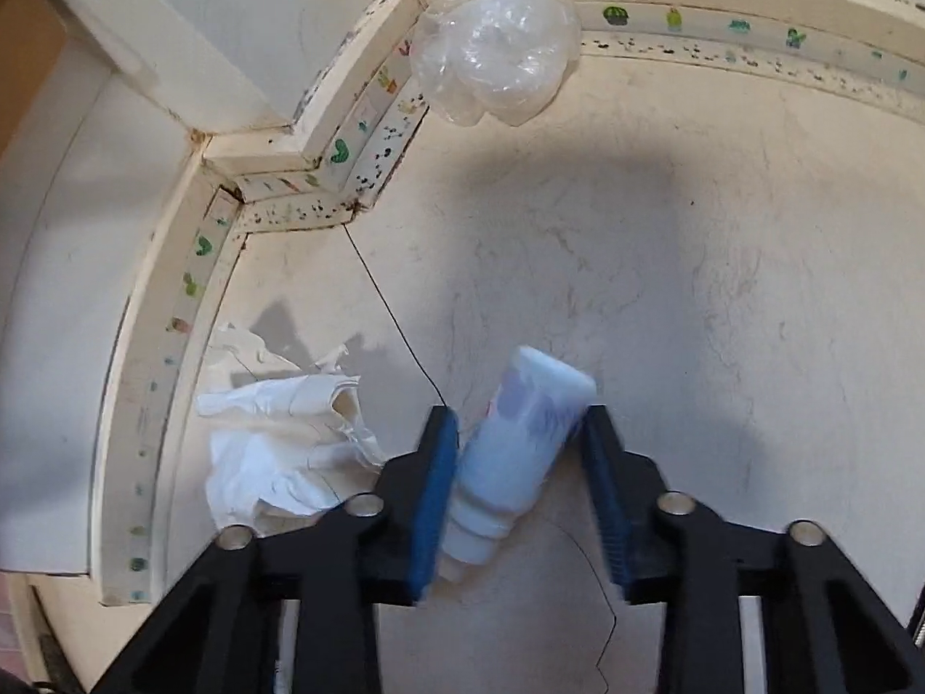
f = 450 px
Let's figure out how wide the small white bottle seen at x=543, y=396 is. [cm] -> Somewhere near 2.2 cm.
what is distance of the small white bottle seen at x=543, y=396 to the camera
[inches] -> It's 4.2 in away.
